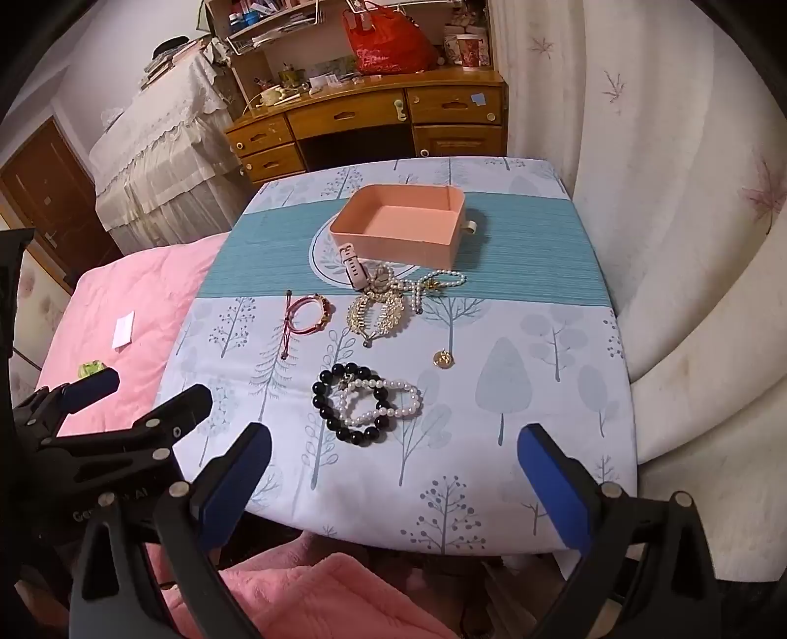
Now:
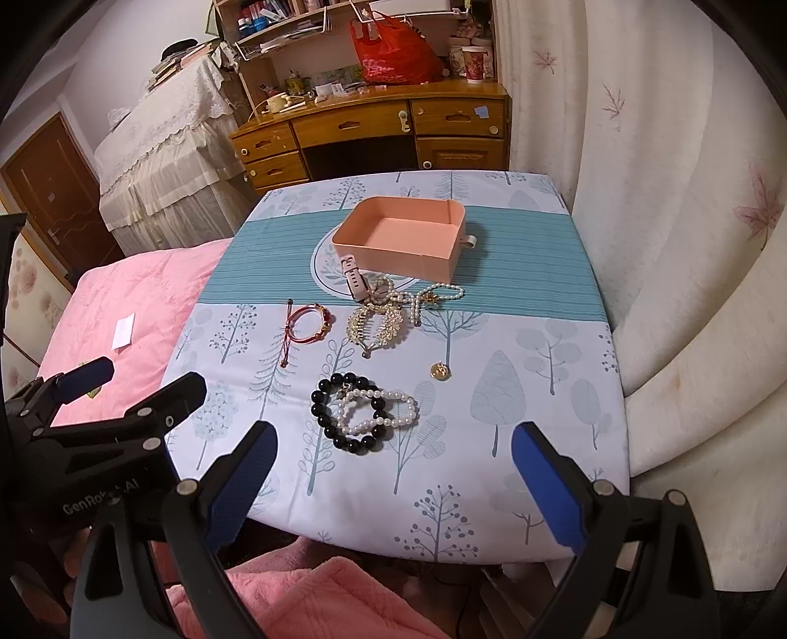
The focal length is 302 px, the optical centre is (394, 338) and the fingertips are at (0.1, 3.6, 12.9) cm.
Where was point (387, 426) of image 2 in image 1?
[390, 416]
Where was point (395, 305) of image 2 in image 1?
[396, 293]
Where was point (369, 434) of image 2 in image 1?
[372, 425]
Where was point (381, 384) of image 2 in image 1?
[383, 373]
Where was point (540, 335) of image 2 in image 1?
[545, 321]
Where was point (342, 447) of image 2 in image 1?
[345, 439]
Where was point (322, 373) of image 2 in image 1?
[323, 364]
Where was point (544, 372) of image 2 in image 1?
[549, 359]
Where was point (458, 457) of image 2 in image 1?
[463, 446]
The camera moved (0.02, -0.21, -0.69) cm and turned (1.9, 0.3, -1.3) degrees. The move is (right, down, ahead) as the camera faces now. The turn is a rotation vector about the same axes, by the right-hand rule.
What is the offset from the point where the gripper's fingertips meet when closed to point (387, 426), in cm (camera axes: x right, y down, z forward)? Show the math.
Same point in image 1: (390, 416)
Lens distortion: small
Without the rotation = (390, 416) rotated by (-1.9, -0.3, 1.3) degrees = (386, 427)
Parallax in x = 386 - 387 = -1 px, too small to triangulate
Depth ≈ 30.7 cm
Right of the camera ≈ -0.8 cm
Down from the camera ≈ 9.2 cm
From the fingertips = (right, down, depth) - fingertips = (-0.8, 9.2, 30.7) - (0.1, 3.6, 12.9) = (-0.9, 5.6, 17.8) cm
Would closing now pinch that exact spot? no
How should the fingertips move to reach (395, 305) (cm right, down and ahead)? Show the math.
Same point in image 1: (396, 293)
Lens distortion: small
Without the rotation = (396, 293) rotated by (-1.9, -0.3, 1.3) degrees = (395, 303)
Parallax in y = 303 - 305 = -2 px, too small to triangulate
Depth ≈ 38.0 cm
Right of the camera = (x - centre x) · depth / focal length = (395 - 394) · 38.0 / 302 = 0.1 cm
Down from the camera = (y - centre y) · depth / focal length = (305 - 338) · 38.0 / 302 = -4.2 cm
From the fingertips = (right, down, depth) - fingertips = (0.1, -4.2, 38.0) - (0.1, 3.6, 12.9) = (0.0, -7.8, 25.1) cm
Would closing now pinch that exact spot? no
